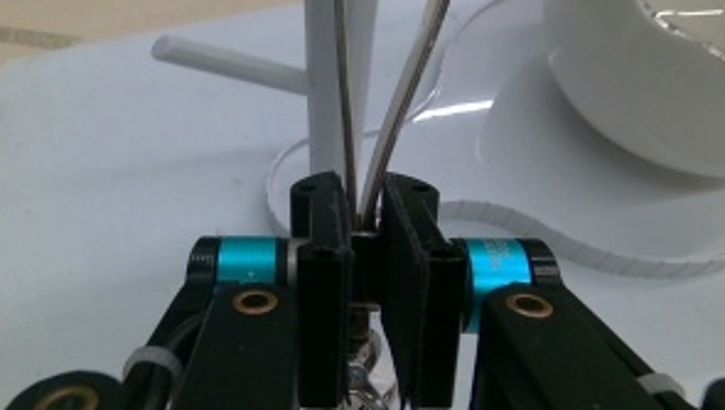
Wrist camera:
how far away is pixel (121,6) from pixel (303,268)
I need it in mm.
302
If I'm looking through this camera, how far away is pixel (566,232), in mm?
227
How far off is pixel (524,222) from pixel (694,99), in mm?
75
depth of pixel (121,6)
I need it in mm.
313
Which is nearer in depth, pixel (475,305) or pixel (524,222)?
pixel (475,305)
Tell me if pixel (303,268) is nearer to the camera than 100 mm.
yes
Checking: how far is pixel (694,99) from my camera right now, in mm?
184
